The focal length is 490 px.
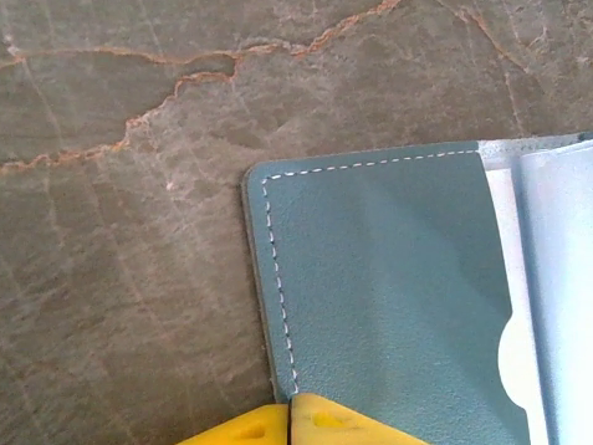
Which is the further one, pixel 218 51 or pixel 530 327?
pixel 530 327

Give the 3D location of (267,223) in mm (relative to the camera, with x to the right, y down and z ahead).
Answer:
(-6, 0, 94)

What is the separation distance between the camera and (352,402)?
9.8cm

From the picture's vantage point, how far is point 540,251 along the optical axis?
12.3 cm

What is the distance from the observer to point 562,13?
146mm

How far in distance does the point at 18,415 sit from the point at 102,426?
0.01 m

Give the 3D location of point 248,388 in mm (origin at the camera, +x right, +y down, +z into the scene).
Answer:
(-9, 31, 91)

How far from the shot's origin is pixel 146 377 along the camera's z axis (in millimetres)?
82

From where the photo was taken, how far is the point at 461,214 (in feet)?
0.38

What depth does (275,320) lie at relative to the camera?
9.3cm

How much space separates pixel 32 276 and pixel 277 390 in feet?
0.16

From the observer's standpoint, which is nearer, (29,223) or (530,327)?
(29,223)

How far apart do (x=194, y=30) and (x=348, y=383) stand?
0.244 ft

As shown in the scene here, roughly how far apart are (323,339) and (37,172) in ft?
0.19

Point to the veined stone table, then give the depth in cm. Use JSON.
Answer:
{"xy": [86, 192], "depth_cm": 8.0}

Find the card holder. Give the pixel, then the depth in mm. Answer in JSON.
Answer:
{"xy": [384, 303], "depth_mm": 103}

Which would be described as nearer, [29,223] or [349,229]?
[29,223]

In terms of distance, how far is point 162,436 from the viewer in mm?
83

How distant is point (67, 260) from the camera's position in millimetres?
78
